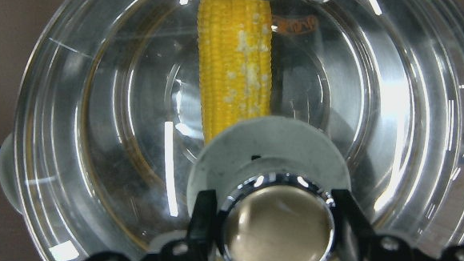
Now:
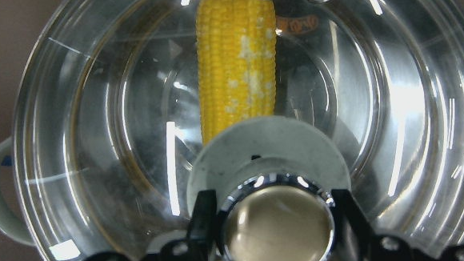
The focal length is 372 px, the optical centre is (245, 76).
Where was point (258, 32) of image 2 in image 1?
[255, 27]
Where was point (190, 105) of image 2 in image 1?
[192, 97]
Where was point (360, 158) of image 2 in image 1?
[352, 148]
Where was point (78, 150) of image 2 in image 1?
[87, 134]
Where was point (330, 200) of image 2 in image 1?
moved
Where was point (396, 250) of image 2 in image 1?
on the gripper
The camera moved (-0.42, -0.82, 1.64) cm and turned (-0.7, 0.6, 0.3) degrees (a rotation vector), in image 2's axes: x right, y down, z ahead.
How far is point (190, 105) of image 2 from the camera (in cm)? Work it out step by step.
Match in image 1: (192, 97)
Lens distortion: small
Without the rotation = (192, 97) rotated by (0.7, -0.6, -0.3) degrees = (188, 93)
Parallax in y = 93 − 105 = -12 px
Pixels from centre = 93 − 76 = 17 px
Depth = (focal length × move down − pixels from centre × move ahead) / parallax = (372 × (-0.82) − 17 × 1.64) / (-12) = (-305.04 − 27.88) / (-12) = -332.92 / (-12) = 27.7 cm
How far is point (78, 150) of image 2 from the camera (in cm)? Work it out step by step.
Match in image 1: (87, 134)
Lens distortion: small
Without the rotation = (87, 134) rotated by (0.7, -0.6, -0.3) degrees = (83, 130)
Parallax in y = 130 − 150 = -20 px
Pixels from centre = 130 − 76 = 54 px
Depth = (focal length × move down − pixels from centre × move ahead) / parallax = (372 × (-0.82) − 54 × 1.64) / (-20) = (-305.04 − 88.56) / (-20) = -393.6 / (-20) = 19.7 cm
